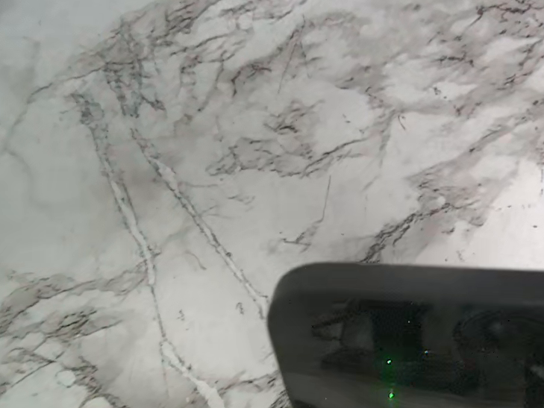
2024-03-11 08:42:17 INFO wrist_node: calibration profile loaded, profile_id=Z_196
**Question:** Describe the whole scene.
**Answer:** A white surface with grey, marble-like veins fills most of the view. A dark, glossy object with a rounded corner covers the lower right, and small green points of light show on it.

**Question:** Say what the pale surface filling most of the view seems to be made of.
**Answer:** It seems to be made of marble or a marble-look material.

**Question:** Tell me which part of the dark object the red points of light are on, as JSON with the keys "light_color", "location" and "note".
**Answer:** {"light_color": "green", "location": "lower part of the visible dark object", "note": "The points of light are green, not red."}

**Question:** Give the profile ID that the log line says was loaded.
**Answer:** The loaded profile ID is Z_196.

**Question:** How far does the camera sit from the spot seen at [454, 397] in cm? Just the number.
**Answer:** 9.2

